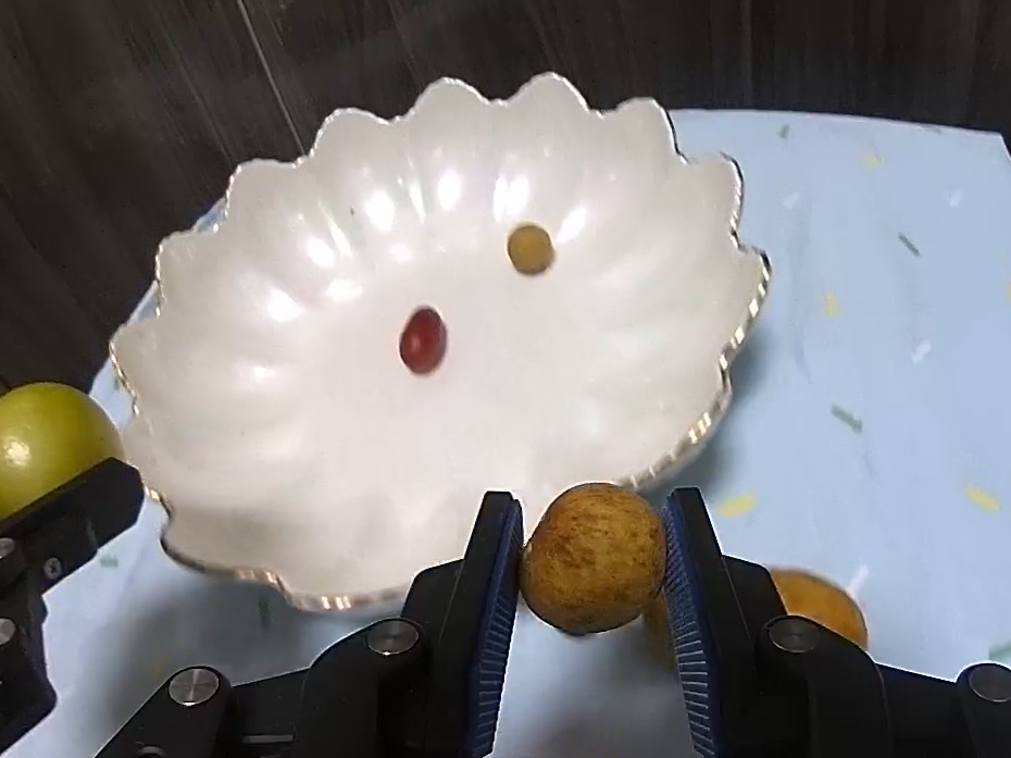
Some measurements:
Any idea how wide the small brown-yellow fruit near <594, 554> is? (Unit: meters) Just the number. 0.022
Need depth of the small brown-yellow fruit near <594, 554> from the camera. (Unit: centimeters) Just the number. 10.1
